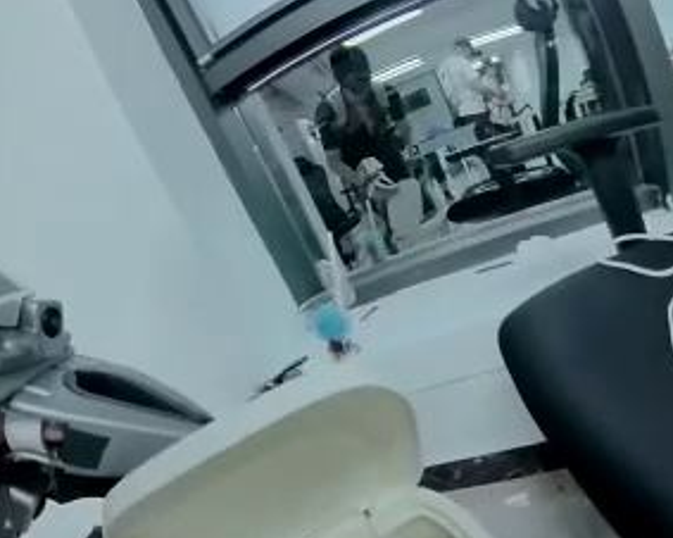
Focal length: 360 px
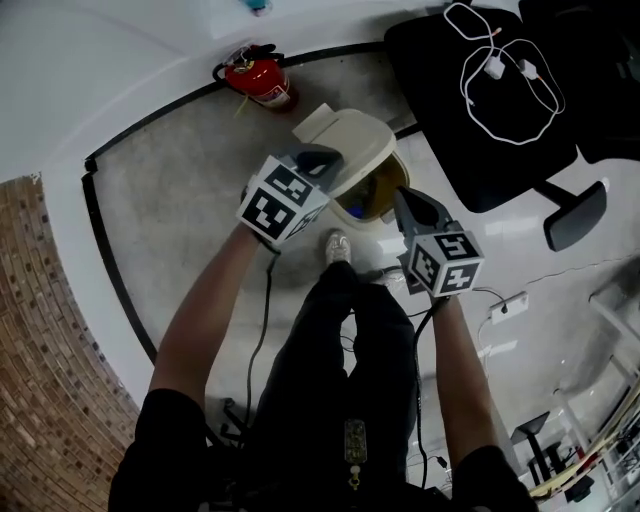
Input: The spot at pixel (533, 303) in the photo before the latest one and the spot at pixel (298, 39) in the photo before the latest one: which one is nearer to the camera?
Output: The spot at pixel (533, 303) in the photo before the latest one.
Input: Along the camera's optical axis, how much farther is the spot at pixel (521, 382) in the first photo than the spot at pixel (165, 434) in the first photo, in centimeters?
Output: 18.6 centimeters.
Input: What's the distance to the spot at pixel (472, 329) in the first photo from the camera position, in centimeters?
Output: 56.6 centimeters.
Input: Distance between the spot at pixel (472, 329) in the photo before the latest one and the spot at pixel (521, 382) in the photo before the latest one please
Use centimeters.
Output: 23.5 centimeters.
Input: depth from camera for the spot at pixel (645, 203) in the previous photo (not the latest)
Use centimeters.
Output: 70.2 centimeters.
